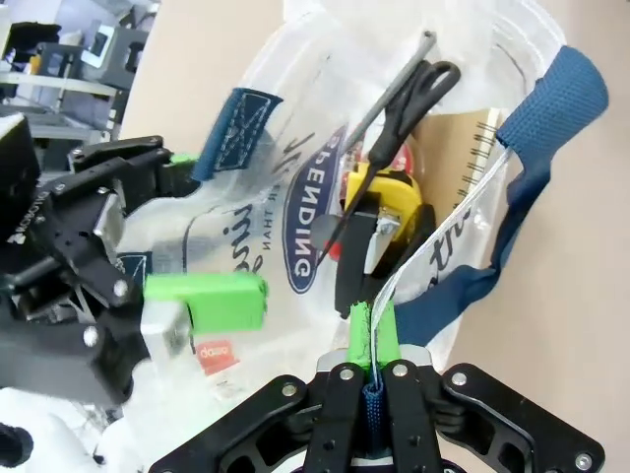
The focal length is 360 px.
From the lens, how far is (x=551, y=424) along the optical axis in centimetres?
6.9

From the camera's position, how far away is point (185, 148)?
1.434 ft

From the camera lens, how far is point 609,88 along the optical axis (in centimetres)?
25.6

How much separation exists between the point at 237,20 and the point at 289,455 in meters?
0.487

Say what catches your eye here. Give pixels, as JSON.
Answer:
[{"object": "yellow tape measure", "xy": [389, 197]}]

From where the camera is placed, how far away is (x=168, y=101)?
449 millimetres

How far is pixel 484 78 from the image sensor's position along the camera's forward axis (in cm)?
30.3

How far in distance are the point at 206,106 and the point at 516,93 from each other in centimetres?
36.7

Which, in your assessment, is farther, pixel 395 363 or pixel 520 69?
pixel 520 69

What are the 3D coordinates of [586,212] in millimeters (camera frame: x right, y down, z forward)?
(258, -30, 278)

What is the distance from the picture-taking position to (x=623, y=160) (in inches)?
10.15

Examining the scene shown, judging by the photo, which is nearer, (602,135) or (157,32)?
(602,135)

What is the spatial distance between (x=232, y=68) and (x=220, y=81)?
0.024m

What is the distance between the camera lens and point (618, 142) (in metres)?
0.258

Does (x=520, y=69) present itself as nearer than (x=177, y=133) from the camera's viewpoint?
Yes

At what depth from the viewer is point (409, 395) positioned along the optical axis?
9.0 cm

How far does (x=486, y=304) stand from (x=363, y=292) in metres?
0.123

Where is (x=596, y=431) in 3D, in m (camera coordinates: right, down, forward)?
(0.303, 0.206, 0.268)
